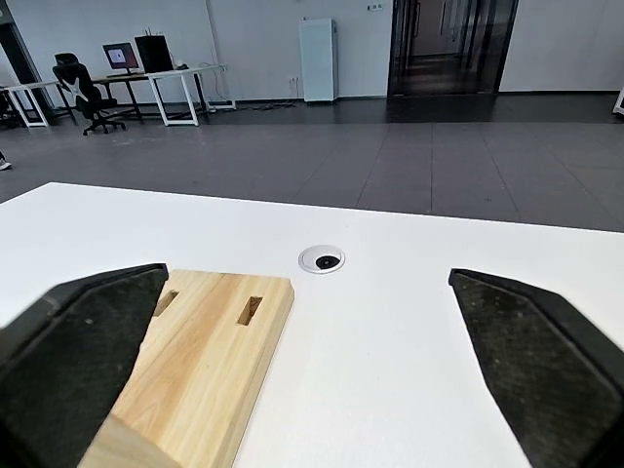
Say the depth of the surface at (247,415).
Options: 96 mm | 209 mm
209 mm
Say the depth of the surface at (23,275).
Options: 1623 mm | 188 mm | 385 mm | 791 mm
385 mm
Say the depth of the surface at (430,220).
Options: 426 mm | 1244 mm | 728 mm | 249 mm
426 mm
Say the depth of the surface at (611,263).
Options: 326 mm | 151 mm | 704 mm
326 mm
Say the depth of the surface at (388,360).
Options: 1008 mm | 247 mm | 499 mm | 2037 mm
247 mm
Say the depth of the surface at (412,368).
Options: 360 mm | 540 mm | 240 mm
240 mm
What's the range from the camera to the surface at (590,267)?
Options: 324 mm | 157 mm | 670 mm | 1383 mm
324 mm
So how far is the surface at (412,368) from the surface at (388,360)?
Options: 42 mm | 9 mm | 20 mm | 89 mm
20 mm
